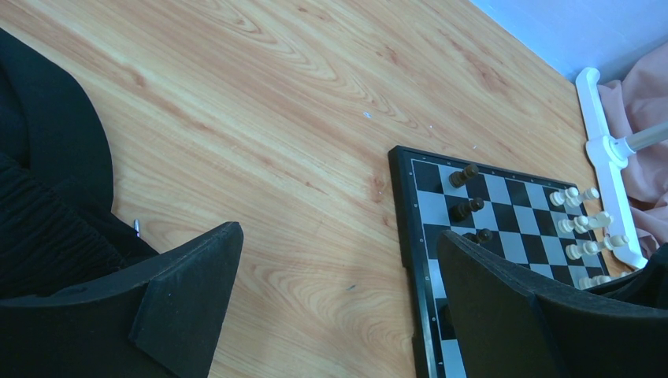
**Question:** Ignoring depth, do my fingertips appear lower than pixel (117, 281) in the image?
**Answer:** No.

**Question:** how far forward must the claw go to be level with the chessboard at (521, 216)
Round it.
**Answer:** 13 centimetres or so.

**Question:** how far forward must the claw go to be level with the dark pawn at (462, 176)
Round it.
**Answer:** 14 centimetres or so.

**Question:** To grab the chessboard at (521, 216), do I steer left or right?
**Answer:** The chessboard at (521, 216)? right.

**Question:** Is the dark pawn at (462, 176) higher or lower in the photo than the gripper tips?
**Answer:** The dark pawn at (462, 176) is higher in the photo.

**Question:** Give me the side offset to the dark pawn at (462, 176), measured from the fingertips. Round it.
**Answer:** 12 centimetres to the right to line up with the dark pawn at (462, 176).

